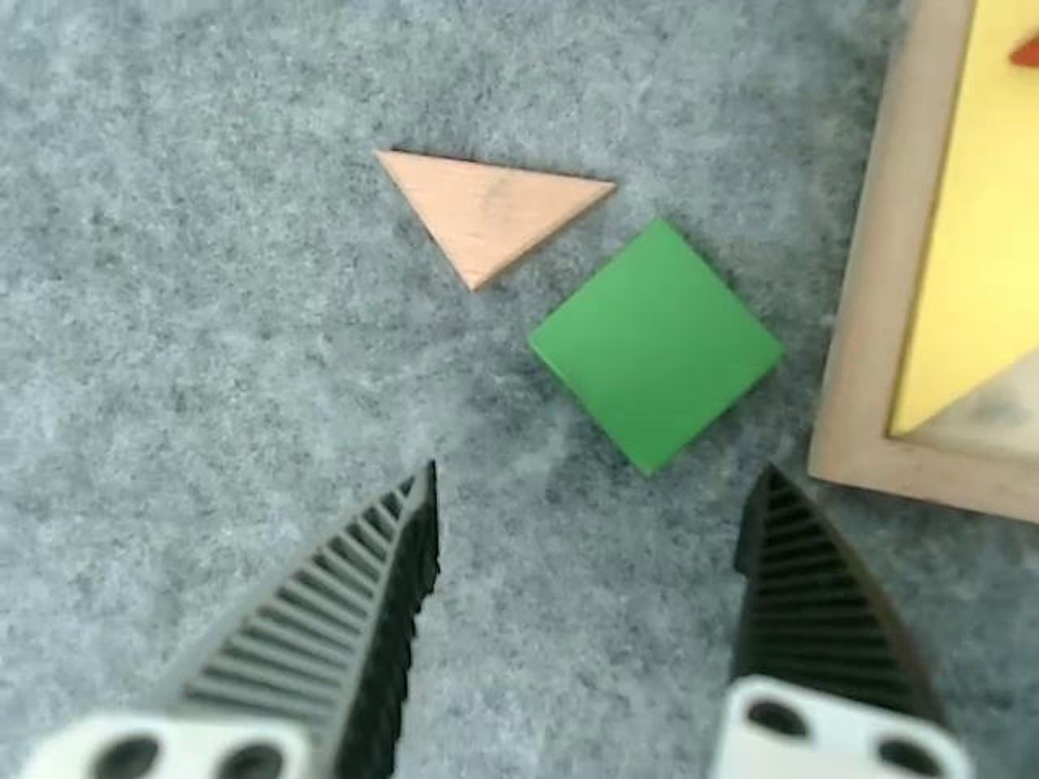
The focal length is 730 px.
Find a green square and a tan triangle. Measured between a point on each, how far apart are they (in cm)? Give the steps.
Green square: at (656, 341), depth ≈ 14.1 cm
Tan triangle: at (489, 210), depth ≈ 14.8 cm
Offset in the image plane ≈ 4.2 cm
Depth offset = 14.8 − 14.1 = 0.7 cm
Total distance = √(offset in the image plane² + depth offset²) = √(4.2² + 0.7²) = 4.3 cm
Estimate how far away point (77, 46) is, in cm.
16.6
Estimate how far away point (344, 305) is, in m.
0.158
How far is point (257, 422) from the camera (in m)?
0.161
